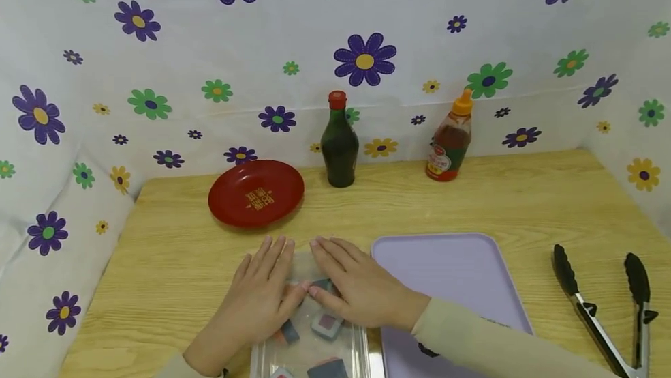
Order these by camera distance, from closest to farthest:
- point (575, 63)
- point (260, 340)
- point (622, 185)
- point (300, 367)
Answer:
point (260, 340)
point (300, 367)
point (575, 63)
point (622, 185)

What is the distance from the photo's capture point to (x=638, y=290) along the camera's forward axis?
52.3 centimetres

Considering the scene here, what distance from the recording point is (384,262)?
56.4 cm

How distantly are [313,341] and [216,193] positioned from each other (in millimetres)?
387

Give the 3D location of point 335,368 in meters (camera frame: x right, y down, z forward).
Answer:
(0.000, 0.280, 0.463)

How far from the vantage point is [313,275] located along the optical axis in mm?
595

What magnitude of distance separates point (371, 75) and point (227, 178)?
1.240 feet

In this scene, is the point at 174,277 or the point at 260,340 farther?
the point at 174,277

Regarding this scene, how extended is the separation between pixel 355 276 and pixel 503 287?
24.5cm

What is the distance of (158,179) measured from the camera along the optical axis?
2.499 ft

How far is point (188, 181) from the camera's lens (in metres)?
0.756

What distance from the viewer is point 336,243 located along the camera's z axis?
521 mm

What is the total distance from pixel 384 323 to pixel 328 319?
0.109 meters

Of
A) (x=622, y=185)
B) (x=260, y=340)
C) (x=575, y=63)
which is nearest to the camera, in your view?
(x=260, y=340)

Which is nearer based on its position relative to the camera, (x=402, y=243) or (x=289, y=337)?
(x=289, y=337)

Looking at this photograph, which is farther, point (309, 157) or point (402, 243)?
point (309, 157)

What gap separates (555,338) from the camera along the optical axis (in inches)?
19.15

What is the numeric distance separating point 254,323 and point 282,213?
0.300m

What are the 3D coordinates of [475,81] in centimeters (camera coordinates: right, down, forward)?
(23.1, -19.7, 57.2)

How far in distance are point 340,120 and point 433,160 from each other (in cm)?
21.5

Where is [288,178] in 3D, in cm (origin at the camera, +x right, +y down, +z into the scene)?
(-10.1, -2.4, 71.6)

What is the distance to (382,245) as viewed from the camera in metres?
0.586

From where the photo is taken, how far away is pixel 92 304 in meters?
0.557
